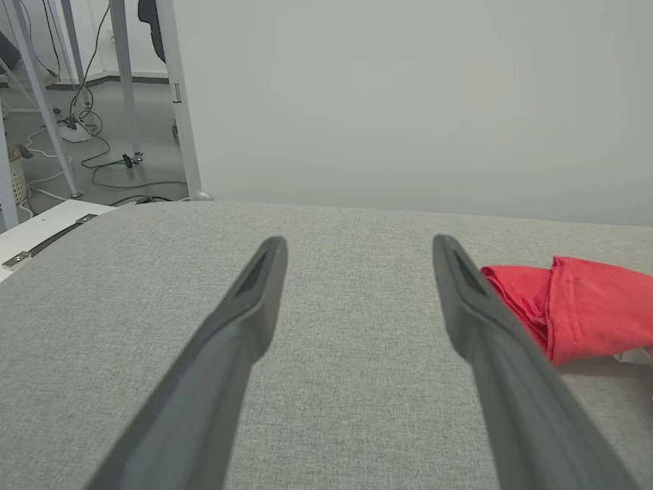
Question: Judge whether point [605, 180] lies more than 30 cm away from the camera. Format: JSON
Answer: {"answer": true}

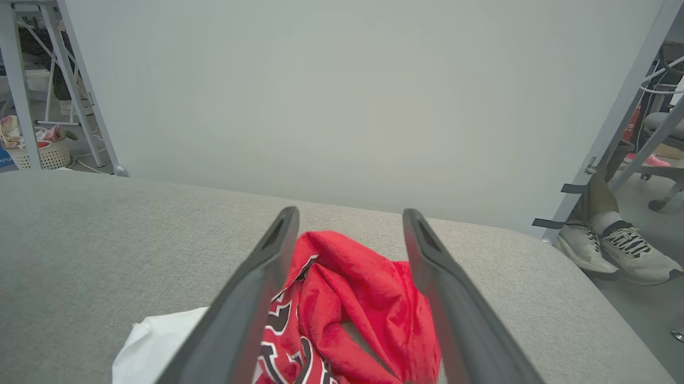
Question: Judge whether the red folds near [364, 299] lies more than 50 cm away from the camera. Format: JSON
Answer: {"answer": false}

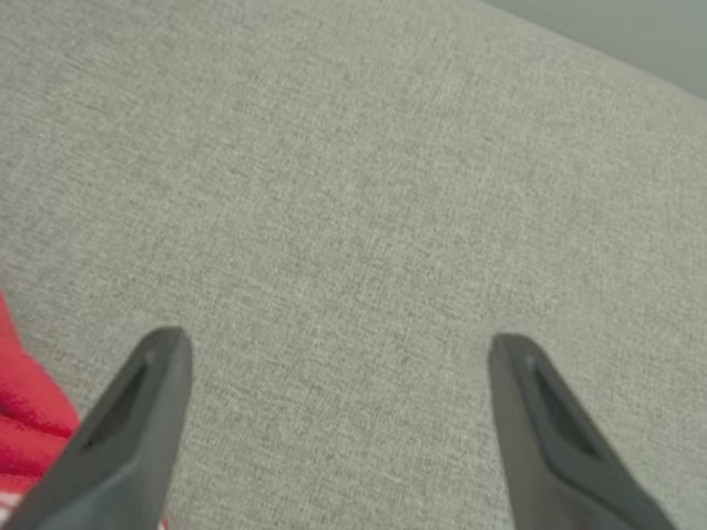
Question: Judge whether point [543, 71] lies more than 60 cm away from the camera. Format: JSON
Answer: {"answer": false}

